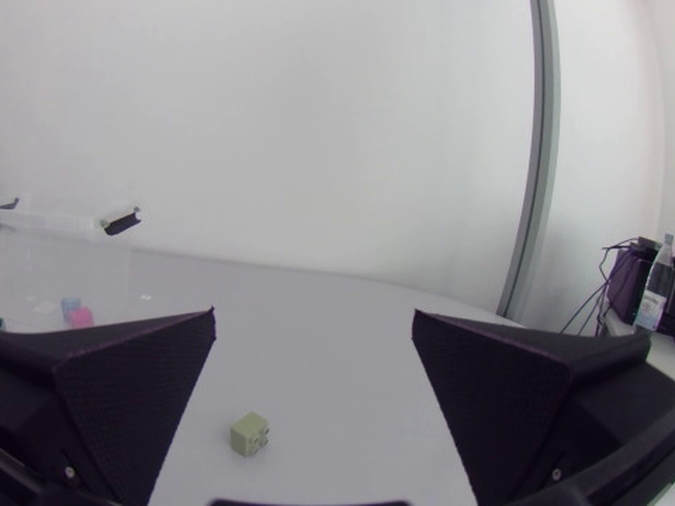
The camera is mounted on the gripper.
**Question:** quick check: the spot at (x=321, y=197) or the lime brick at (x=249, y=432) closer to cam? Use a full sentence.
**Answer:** Between the lime brick at (x=249, y=432) and the spot at (x=321, y=197), the nearer to the camera turns out to be the lime brick at (x=249, y=432).

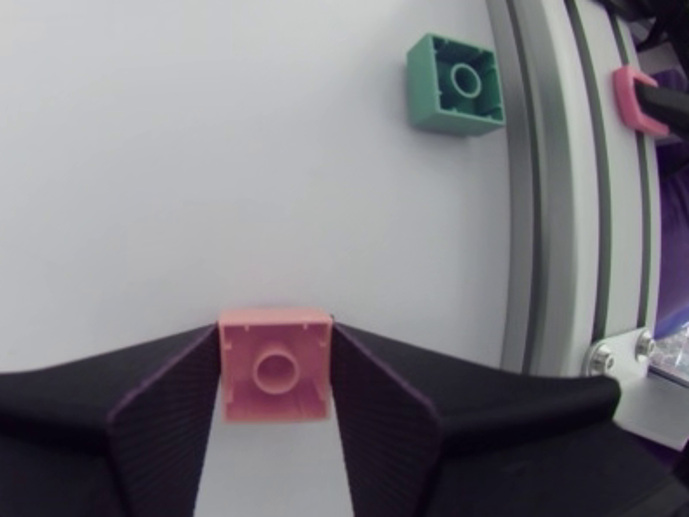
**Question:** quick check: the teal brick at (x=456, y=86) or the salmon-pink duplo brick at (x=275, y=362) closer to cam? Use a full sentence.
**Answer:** Between the salmon-pink duplo brick at (x=275, y=362) and the teal brick at (x=456, y=86), the nearer to the camera turns out to be the salmon-pink duplo brick.

